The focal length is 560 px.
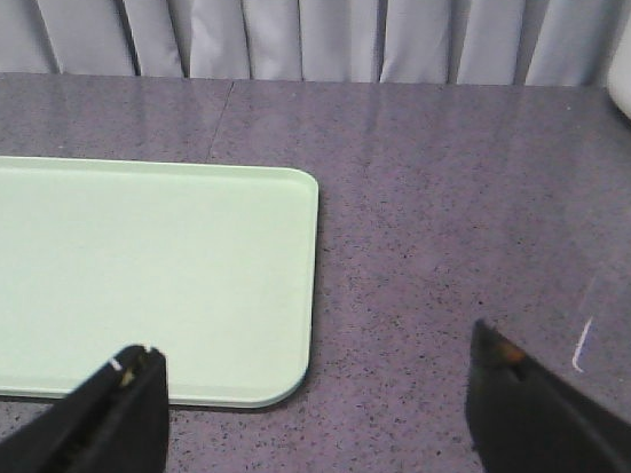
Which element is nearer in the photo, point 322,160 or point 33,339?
point 33,339

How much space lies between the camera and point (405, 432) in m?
0.329

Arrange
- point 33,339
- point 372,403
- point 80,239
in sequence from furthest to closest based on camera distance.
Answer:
point 80,239 → point 33,339 → point 372,403

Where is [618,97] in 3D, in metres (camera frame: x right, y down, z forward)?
(0.335, -0.153, 0.635)

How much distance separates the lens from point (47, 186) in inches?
20.37

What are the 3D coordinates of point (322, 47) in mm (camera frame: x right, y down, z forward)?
(9, -238, 709)

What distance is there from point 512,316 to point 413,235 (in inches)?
4.24

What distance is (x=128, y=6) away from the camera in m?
0.686

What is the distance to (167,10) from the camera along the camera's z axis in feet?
2.292

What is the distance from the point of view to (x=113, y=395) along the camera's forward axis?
0.298ft

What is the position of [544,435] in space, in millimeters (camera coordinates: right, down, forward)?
(33, 29, 84)

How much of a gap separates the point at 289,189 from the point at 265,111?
0.576 feet

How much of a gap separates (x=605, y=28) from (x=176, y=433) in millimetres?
675

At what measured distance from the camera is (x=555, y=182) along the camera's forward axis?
54.8cm

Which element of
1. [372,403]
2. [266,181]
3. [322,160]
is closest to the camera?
[372,403]

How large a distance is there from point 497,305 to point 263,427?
192mm

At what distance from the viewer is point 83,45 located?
71.4cm

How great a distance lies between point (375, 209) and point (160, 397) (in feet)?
1.342

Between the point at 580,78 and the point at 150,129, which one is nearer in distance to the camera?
the point at 150,129

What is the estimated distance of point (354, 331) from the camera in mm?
390

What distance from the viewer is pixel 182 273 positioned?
0.429 metres

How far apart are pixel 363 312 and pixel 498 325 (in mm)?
93
